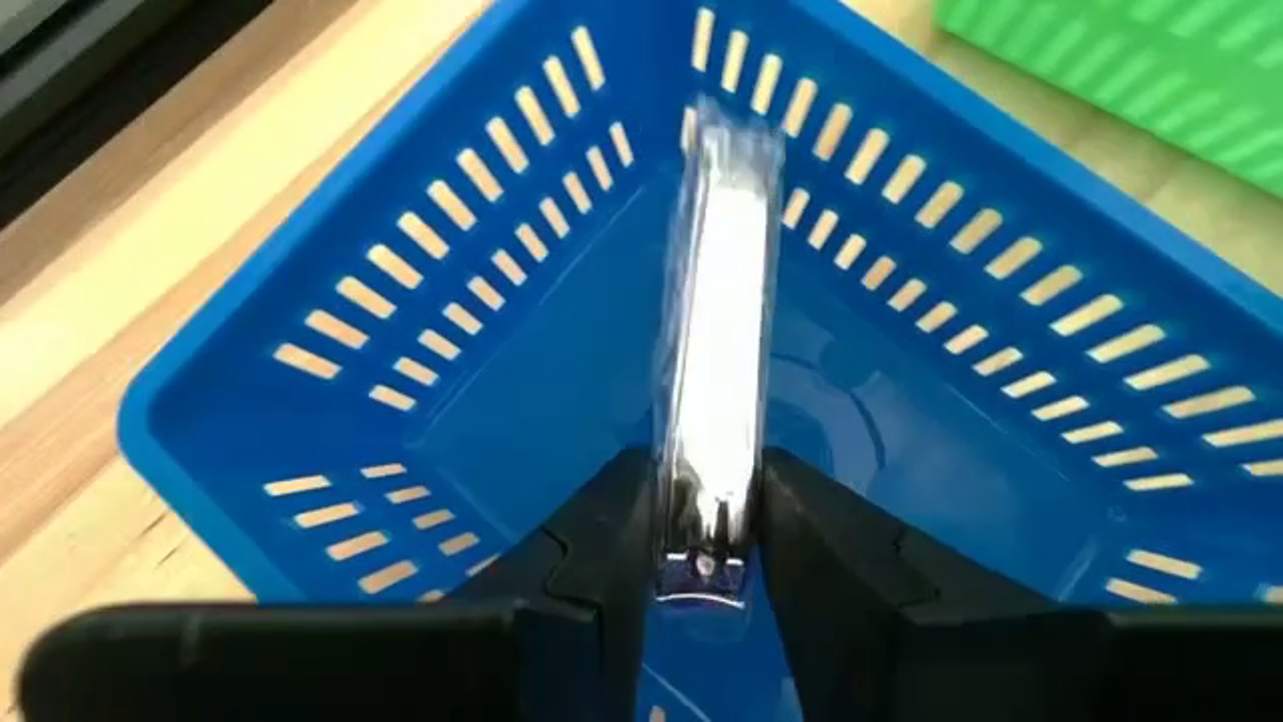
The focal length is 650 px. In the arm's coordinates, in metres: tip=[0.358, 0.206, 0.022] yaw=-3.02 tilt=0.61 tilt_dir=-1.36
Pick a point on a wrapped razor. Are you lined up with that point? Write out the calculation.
Wrapped razor: pixel (716, 362)
Spot straight below the gripper: (706, 480)
Error right in the picture: about 0.001 m
Error up in the picture: about 0.016 m
Picture right, in the arm's axes = (cos(yaw), sin(yaw)) = (cos(-3.02), sin(-3.02)) = (-0.993, -0.121)
Picture up, in the arm's axes = (-sin(yaw), cos(yaw)) = (0.121, -0.993)
Move = error right * picture right + error up * picture up = 0.001 * (-0.993, -0.121) + 0.016 * (0.121, -0.993) = (0.001, -0.016) m
Goal = tip + move = (0.358, 0.206) + (0.001, -0.016) = (0.359, 0.190) m
Distance to move = sqrt(0.001^2 + (-0.016)^2) = 0.016 m
Lined up (within 0.02 m)? 0.016 < 0.02, so yes
